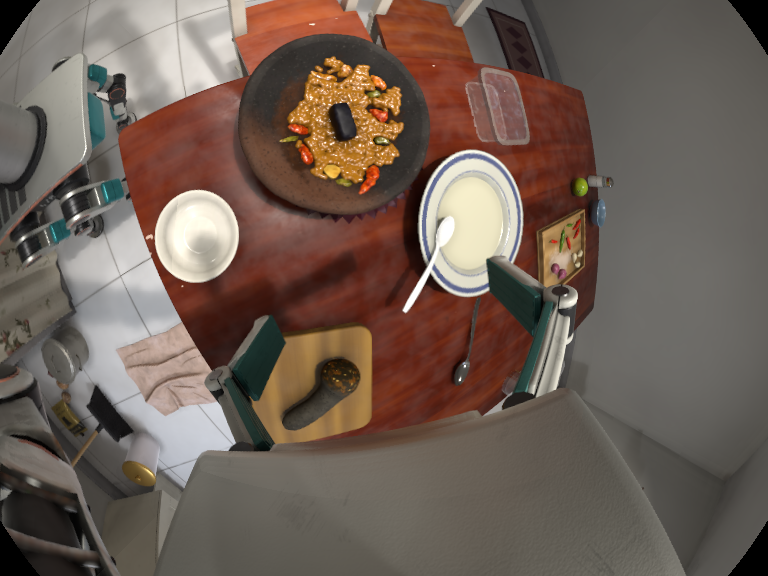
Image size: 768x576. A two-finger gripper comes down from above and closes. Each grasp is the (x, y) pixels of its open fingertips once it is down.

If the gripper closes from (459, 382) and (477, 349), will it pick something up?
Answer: No

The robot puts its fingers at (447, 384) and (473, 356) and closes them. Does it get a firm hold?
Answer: No

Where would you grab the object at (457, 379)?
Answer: [[453, 386], [469, 353]]

